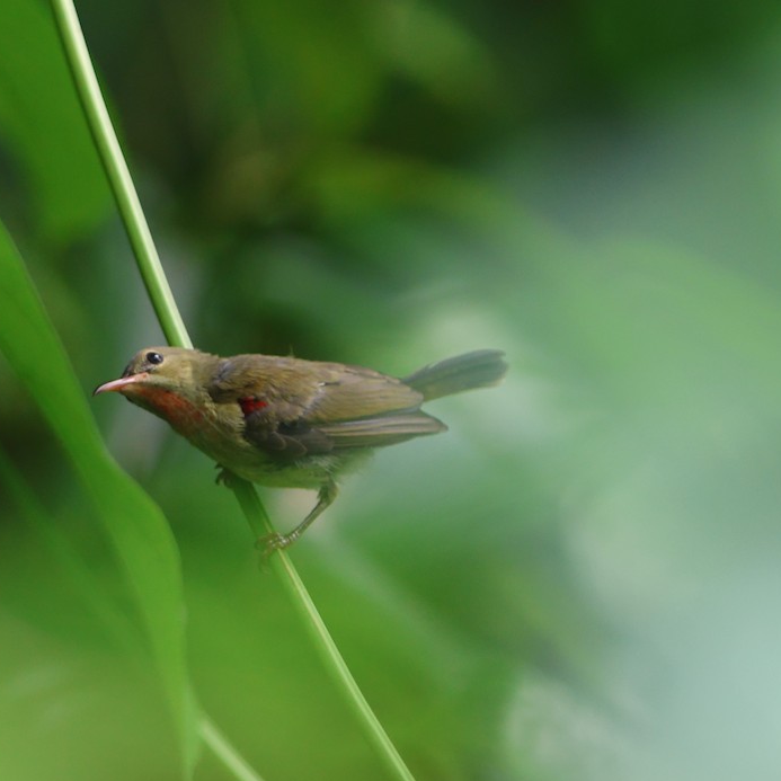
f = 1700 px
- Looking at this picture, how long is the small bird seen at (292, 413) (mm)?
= 106
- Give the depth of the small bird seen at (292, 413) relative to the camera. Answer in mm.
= 448
